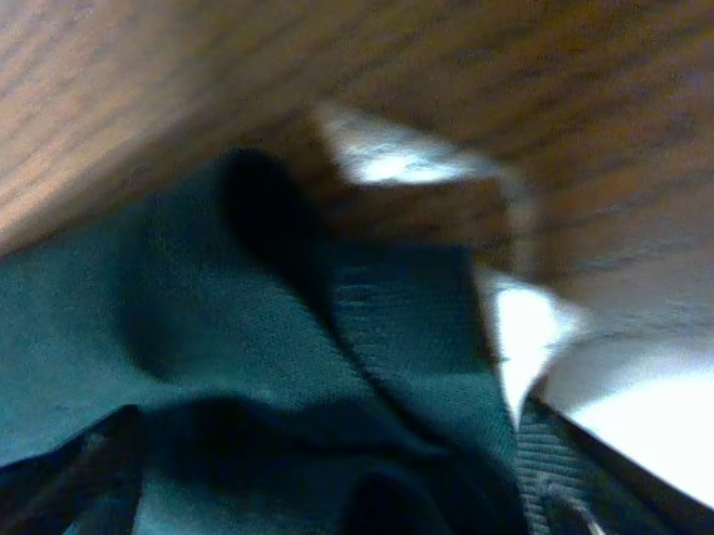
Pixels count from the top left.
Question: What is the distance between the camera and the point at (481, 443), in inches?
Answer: 3.6 inches

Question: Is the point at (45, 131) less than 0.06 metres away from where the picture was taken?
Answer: No

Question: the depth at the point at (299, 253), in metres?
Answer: 0.082 metres

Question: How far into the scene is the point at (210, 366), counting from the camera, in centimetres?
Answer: 9.3 centimetres

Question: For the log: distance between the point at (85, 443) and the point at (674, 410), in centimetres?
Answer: 9.7 centimetres

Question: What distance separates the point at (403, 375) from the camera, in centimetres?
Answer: 8.4 centimetres

